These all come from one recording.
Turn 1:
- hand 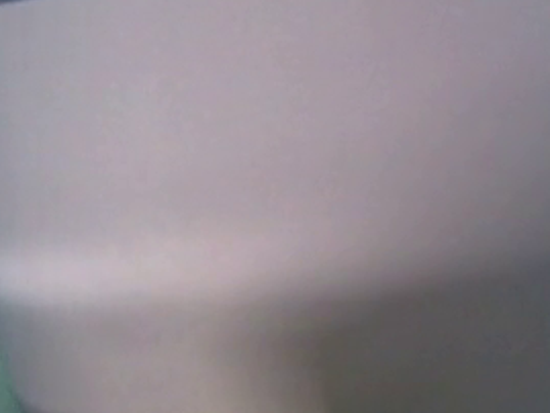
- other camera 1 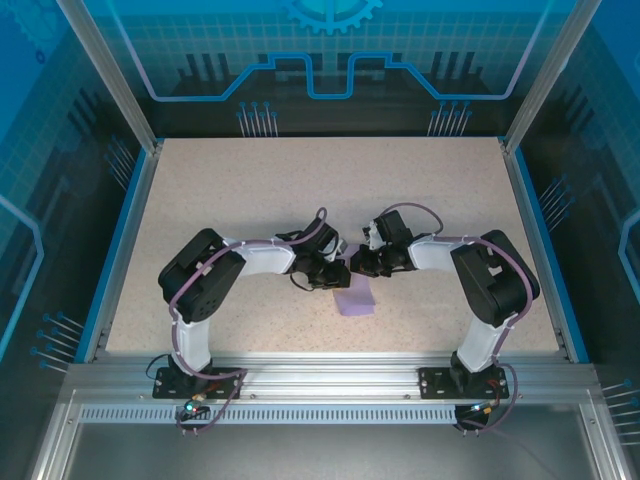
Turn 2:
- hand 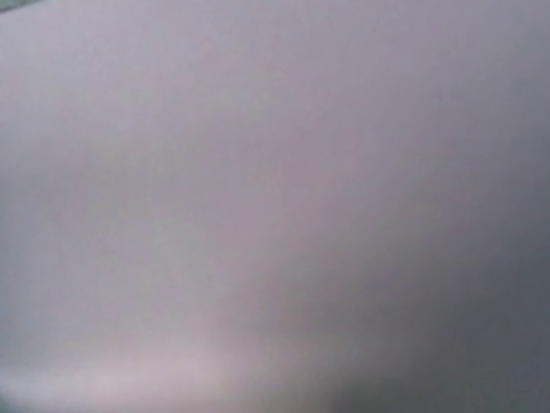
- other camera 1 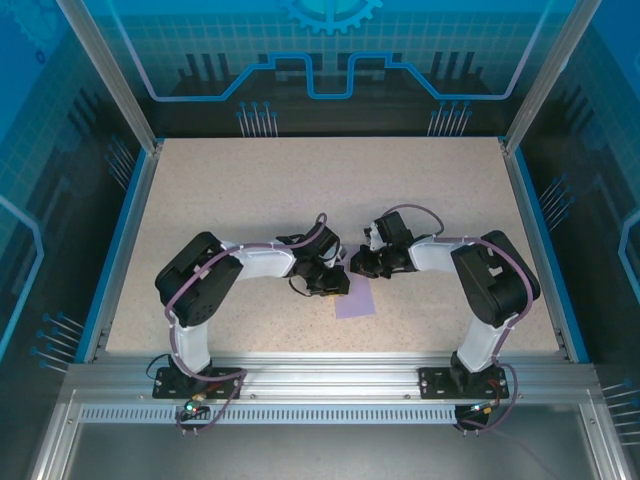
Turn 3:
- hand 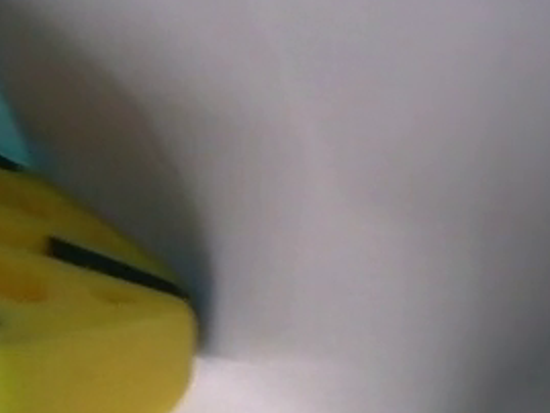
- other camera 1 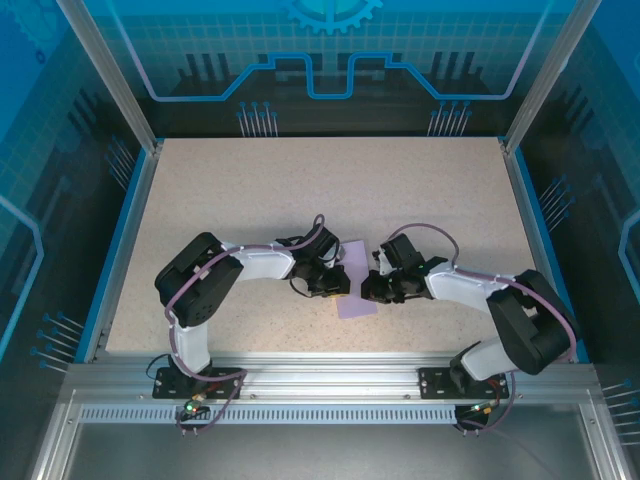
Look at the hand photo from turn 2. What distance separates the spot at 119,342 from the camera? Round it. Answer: 4 inches from the camera.
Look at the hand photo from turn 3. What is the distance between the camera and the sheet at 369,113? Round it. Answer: I'd say 4 inches.
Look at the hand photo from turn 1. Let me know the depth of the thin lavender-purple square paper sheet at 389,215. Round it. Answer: Maybe 3 inches.
